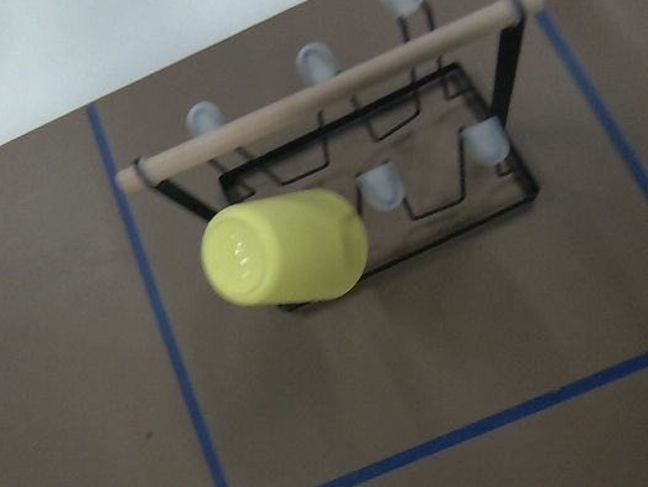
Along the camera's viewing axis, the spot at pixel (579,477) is 0.404 metres out.
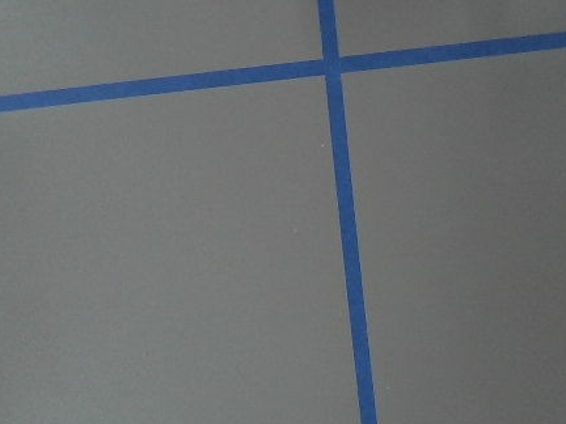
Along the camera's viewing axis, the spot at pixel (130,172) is 0.386 metres out.
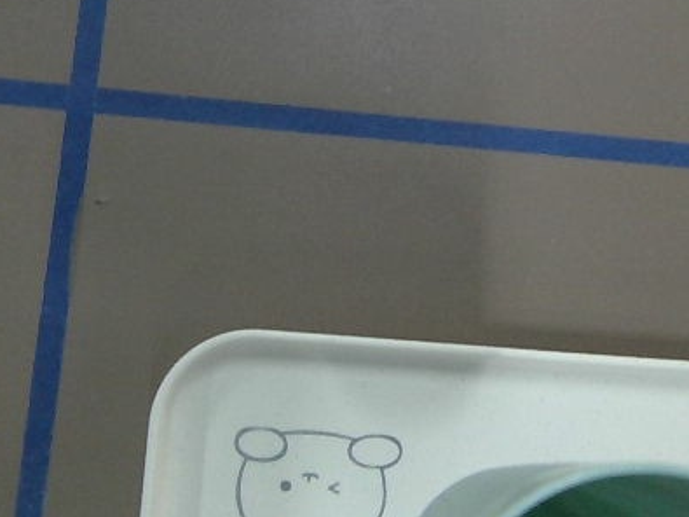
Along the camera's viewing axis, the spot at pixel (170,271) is 0.261 metres out.
